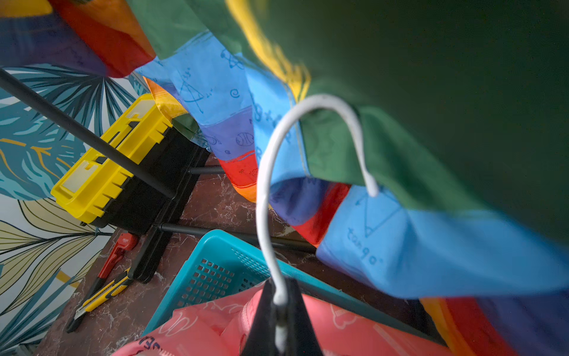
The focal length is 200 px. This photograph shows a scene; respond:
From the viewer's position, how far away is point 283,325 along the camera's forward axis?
6.8 cm

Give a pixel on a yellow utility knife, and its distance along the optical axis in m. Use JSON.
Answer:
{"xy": [101, 296], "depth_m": 0.461}

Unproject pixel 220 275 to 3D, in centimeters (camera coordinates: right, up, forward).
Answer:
(-10.9, -17.4, 37.3)

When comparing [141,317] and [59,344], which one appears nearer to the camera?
[141,317]

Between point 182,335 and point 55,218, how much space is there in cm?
58.9

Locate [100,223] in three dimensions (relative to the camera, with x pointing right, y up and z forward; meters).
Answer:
(-0.399, -0.100, 0.446)

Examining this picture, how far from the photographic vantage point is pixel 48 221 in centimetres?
52.3

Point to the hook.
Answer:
(310,104)

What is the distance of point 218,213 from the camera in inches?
19.50

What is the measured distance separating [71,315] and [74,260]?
0.497ft

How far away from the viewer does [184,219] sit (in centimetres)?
52.6

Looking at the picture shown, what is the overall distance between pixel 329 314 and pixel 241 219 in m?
0.295

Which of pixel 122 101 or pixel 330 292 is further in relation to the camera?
pixel 122 101

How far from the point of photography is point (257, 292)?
0.253 m

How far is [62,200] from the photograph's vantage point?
0.430m

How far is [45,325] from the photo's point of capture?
1.747 ft

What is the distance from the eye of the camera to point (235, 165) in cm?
23.2

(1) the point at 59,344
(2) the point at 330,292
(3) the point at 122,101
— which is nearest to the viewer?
(2) the point at 330,292

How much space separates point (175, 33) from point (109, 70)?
0.086m
